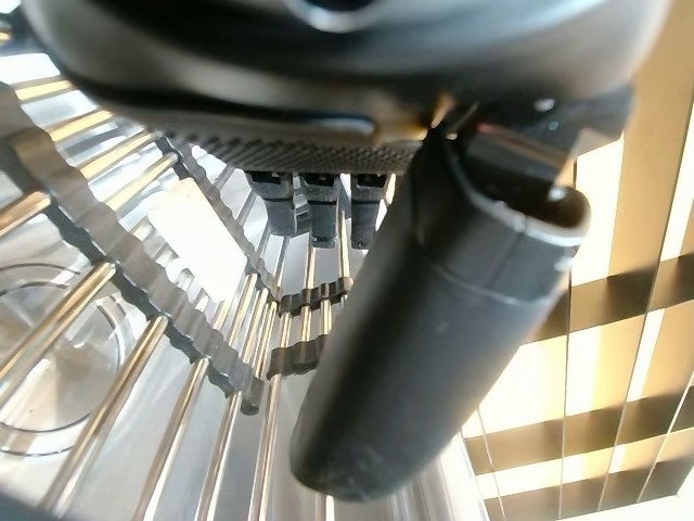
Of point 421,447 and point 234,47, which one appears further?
point 421,447

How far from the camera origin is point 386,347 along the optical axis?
6.4 centimetres

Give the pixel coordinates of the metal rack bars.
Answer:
(131, 294)

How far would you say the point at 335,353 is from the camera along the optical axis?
0.248 feet

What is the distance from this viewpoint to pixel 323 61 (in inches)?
1.80

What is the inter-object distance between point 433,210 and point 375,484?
0.067m

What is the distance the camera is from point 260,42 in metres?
0.044

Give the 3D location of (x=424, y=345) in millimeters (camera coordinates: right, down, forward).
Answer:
(12, 13, 61)

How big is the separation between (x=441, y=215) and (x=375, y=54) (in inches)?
0.95

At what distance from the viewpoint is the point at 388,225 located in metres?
0.062

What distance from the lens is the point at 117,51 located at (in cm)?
4.5

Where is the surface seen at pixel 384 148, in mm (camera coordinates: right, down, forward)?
(5, -27, 71)

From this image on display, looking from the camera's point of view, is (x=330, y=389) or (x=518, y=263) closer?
(x=518, y=263)

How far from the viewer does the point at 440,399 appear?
66 millimetres

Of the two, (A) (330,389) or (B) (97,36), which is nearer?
(B) (97,36)

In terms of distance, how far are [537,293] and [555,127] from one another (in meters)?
0.026

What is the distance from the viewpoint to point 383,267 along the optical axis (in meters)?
0.062

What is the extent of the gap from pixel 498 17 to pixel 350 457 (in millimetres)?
85
